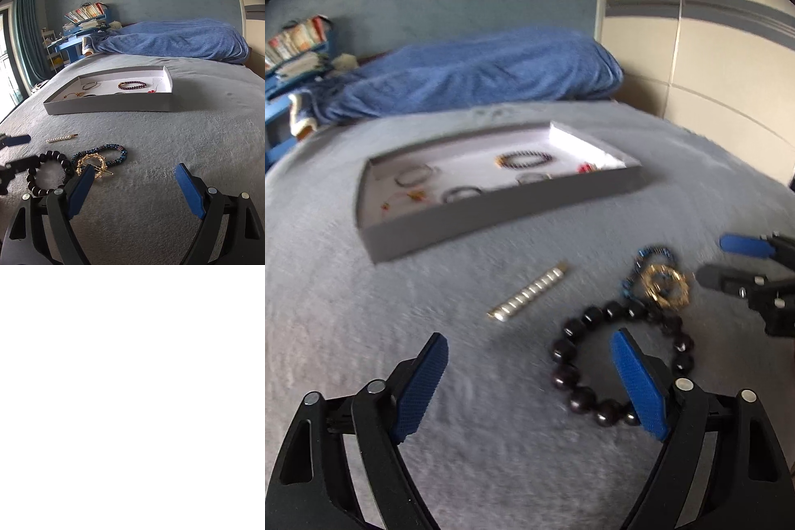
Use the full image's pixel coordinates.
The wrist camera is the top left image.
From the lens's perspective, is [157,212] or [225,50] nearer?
[157,212]

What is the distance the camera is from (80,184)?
0.08 metres

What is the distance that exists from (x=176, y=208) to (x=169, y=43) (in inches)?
38.47

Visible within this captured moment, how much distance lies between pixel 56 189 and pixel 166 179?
10.5cm

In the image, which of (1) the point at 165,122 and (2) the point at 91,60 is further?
(2) the point at 91,60

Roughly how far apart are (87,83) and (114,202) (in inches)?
15.37

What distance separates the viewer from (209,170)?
121mm

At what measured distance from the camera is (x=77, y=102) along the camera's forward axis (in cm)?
22.6

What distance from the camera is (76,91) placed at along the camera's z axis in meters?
0.36

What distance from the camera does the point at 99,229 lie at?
0.290ft

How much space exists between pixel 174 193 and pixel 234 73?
26.12 inches

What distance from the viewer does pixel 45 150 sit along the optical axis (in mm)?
178

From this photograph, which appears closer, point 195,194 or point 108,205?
point 195,194

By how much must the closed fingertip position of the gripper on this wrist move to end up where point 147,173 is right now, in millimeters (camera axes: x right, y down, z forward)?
(14, 8, 4)

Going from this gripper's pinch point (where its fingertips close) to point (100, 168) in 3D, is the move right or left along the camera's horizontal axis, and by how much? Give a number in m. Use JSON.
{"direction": "left", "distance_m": 0.040}

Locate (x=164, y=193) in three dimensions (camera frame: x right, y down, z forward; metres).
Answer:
(0.032, 0.061, 0.112)

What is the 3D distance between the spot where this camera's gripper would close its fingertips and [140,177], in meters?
0.01

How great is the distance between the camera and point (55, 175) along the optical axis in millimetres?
139

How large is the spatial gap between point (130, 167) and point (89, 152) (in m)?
0.06

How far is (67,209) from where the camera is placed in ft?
0.19

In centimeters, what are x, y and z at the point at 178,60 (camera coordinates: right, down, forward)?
(23.9, -37.5, 54.6)

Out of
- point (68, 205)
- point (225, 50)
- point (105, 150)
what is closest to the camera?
point (68, 205)

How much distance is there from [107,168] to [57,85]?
50.2 cm

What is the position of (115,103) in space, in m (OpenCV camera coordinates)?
(-0.031, -0.051, 0.219)

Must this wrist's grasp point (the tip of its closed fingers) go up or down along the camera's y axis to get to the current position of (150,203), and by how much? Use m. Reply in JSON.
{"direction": "down", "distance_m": 0.030}

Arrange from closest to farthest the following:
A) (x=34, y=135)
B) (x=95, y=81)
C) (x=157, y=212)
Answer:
(x=157, y=212)
(x=34, y=135)
(x=95, y=81)

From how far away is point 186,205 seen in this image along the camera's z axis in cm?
9.7
